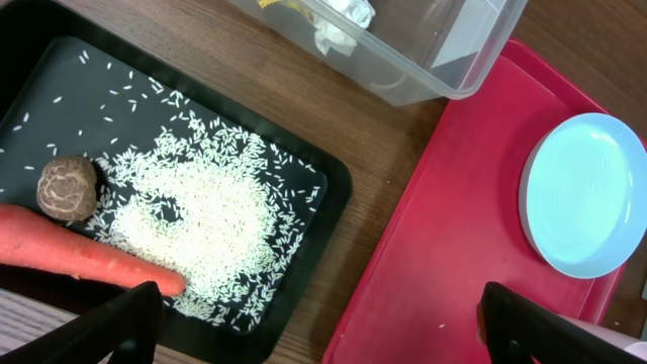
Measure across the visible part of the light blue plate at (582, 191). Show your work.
Real size: about 18.5 cm
Edge pixels: (583, 114), (583, 277)
Apparent size = 277 - 114 = 163 px
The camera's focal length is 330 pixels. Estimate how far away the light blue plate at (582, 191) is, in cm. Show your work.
Distance = focal length * real size / apparent size = 330 * 18.5 / 163 = 37.5 cm
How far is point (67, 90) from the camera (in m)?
0.253
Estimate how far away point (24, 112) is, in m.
0.247
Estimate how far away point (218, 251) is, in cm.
28.4
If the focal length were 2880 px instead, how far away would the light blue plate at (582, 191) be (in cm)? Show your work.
Distance = focal length * real size / apparent size = 2880 * 18.5 / 163 = 326.9 cm
